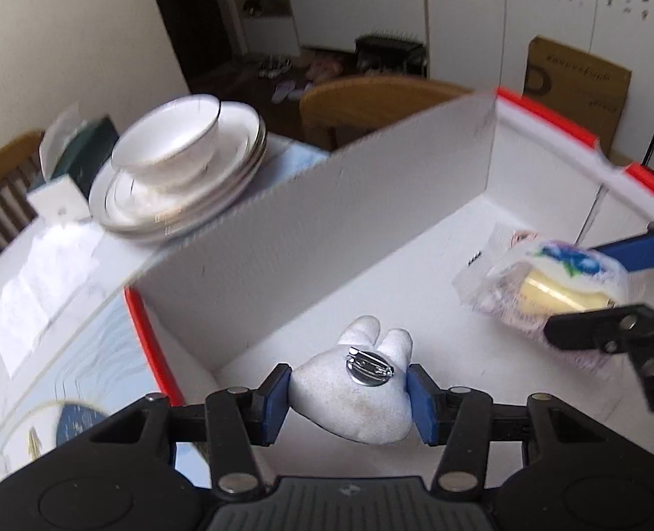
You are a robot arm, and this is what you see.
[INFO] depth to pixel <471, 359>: 22.4 cm
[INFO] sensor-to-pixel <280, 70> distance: 234.0 cm
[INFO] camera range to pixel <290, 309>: 25.9 cm
